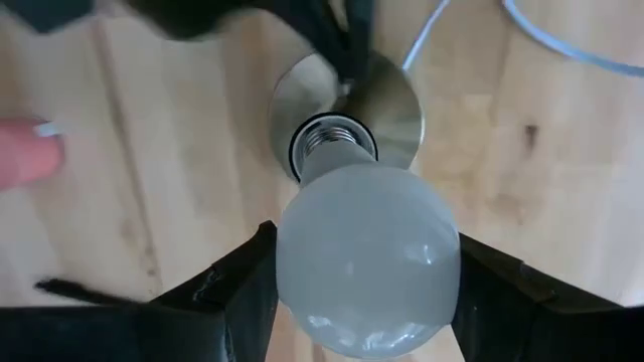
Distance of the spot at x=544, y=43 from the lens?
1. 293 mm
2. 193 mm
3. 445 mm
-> 2
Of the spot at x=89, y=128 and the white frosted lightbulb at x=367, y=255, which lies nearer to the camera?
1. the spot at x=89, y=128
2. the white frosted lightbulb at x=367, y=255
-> 2
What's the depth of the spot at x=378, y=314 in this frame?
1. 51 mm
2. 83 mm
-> 2
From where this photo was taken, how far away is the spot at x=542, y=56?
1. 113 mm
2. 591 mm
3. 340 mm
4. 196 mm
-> 4
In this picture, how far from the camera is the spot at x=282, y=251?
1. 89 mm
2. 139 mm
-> 1
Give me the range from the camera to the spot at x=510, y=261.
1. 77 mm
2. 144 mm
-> 1
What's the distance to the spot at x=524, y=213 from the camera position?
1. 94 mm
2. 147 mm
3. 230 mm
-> 3
